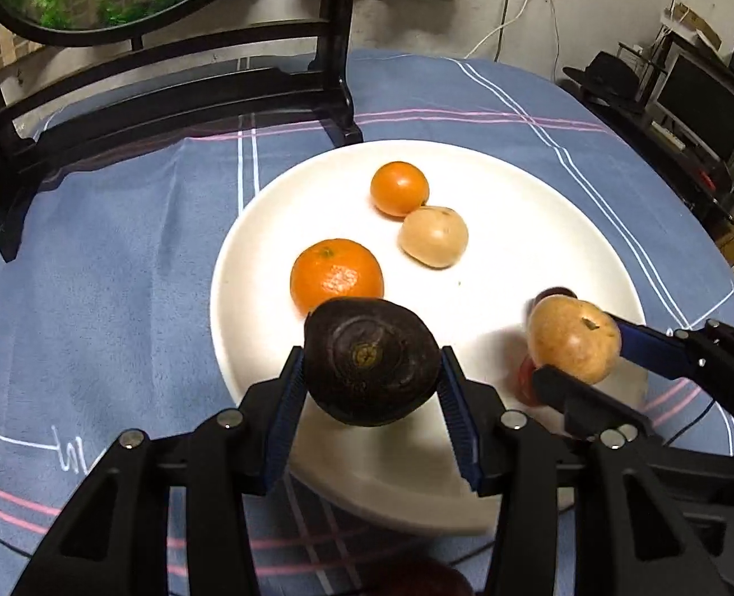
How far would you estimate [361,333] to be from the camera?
11.0 centimetres

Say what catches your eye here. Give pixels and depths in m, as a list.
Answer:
- white plate [566, 202]: 0.223 m
- dark fruit [372, 362]: 0.107 m

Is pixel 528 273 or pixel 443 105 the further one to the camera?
pixel 443 105

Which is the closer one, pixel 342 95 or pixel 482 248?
pixel 482 248

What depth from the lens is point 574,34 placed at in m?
0.792

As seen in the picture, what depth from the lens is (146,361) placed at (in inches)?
6.14

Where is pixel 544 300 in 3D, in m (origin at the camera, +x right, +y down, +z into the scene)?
(0.076, 0.002, 0.133)

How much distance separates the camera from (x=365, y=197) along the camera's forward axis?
229mm

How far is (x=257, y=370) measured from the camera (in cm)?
14.4

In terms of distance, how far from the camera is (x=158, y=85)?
0.322m

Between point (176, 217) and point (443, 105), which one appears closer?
point (176, 217)

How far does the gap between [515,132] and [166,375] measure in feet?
1.224

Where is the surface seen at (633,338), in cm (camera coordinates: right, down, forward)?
(12.2, 2.2, 12.2)

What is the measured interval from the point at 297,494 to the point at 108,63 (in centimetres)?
32.6

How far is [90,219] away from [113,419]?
0.536ft

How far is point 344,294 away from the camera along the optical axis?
15.3 centimetres

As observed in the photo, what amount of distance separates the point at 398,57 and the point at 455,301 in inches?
15.47

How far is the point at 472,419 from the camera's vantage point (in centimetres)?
8.2
